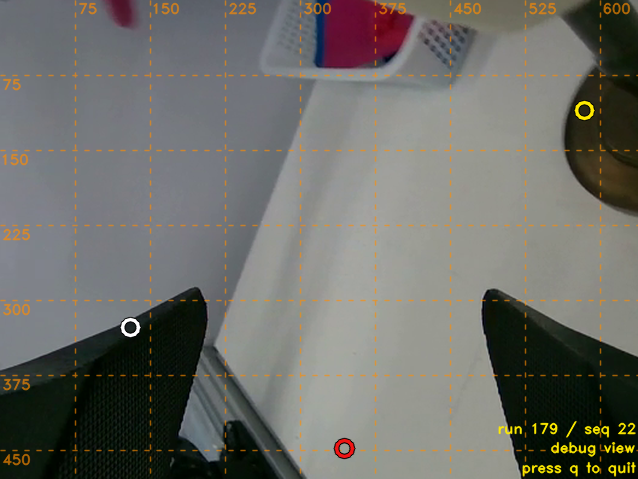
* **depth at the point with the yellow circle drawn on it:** 14.4 in
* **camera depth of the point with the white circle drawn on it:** 4.3 in
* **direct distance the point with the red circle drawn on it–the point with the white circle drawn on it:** 18.2 in
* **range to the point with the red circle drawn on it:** 20.3 in
